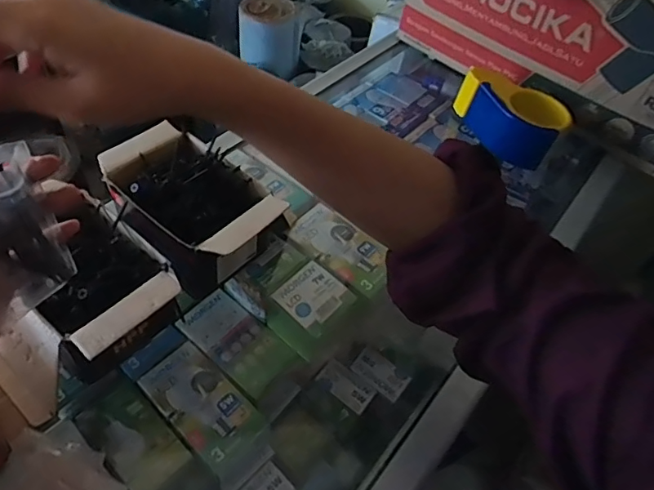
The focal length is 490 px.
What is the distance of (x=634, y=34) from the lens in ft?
1.850

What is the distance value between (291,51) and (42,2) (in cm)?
85.1

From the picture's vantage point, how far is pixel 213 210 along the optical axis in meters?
0.413

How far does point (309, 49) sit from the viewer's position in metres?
1.061

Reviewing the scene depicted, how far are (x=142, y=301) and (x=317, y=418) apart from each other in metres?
0.267

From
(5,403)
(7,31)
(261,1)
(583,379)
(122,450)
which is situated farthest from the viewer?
(261,1)

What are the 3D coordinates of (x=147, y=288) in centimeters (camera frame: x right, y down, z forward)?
(-13.1, 3.2, 35.4)

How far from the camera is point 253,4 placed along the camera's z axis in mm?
950

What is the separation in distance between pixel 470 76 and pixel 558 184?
0.259 metres

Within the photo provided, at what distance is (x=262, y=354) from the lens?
49.5 cm

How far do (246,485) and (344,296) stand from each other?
201mm

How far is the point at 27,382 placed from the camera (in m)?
0.374

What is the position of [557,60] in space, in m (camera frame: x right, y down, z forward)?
(0.288, -0.234, 0.633)

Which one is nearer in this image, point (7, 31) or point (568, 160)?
point (7, 31)

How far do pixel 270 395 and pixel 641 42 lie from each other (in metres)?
0.564

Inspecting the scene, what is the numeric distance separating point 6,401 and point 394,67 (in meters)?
0.855

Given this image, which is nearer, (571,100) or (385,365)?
(385,365)

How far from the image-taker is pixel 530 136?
0.598 meters

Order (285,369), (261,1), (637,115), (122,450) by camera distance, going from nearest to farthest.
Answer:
(122,450) → (285,369) → (637,115) → (261,1)

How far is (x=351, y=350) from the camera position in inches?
23.15

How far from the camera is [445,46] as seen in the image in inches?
29.20

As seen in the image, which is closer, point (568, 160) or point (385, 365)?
point (385, 365)

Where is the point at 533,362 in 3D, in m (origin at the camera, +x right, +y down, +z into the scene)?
(0.108, 0.062, 0.274)
